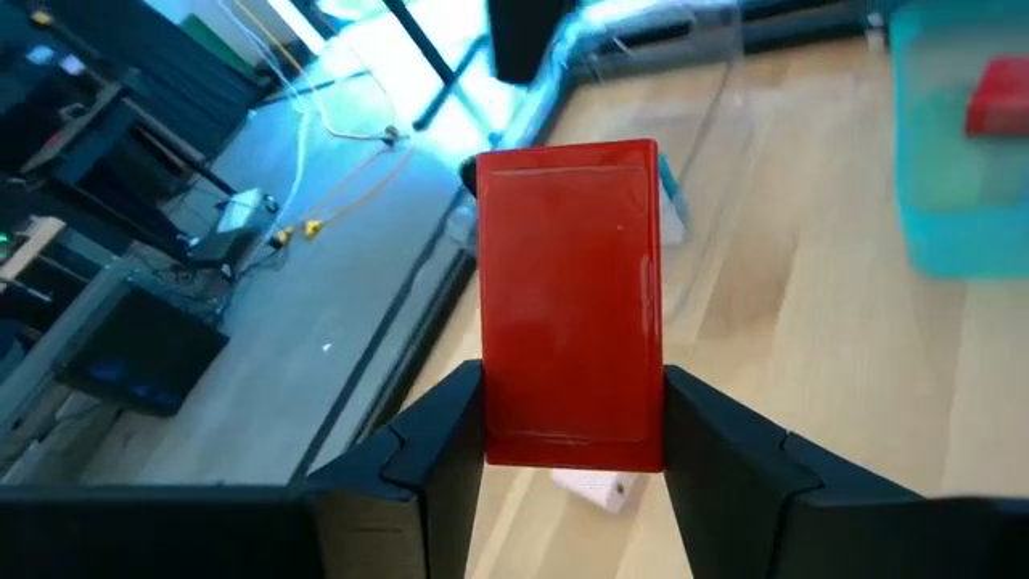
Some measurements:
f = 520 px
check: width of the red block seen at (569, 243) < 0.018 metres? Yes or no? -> No.
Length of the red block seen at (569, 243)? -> 0.059 metres.
